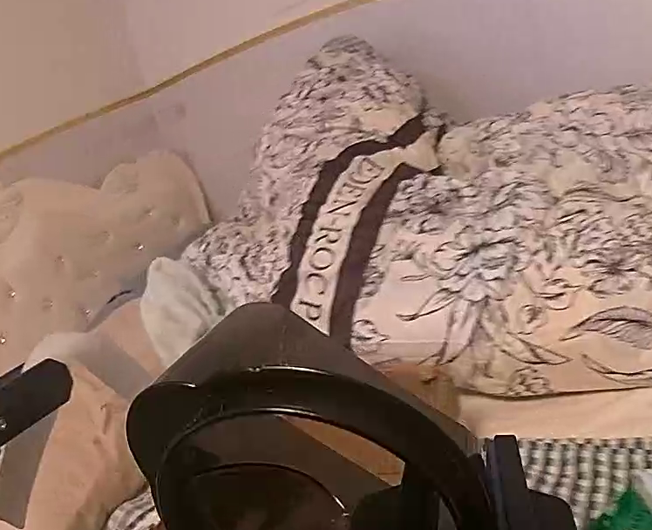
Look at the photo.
[request] Pick the nearer of point (139,306) and point (319,496).
[reply] point (319,496)
[request] Checking: how far is the green crumpled packet at (627,523) from my camera right now?
[reply] 14 inches
[request] I'm checking: point (418,198) further than 22 inches from the camera?
[reply] yes
[request] Depth estimate for point (568,76), please.
[reply] 44 inches
[request] Give the depth of point (151,6) relative to the camera.
[reply] 67 inches
[request] Who's farther from the camera here, point (457,54) or point (138,125)?
[reply] point (138,125)
[request] Report the point-to-point distance between the green crumpled packet at (627,523) and point (457,54).
[reply] 45 inches
[request] How far apart, point to point, are point (151,6) and point (418,198)?
[reply] 59 inches
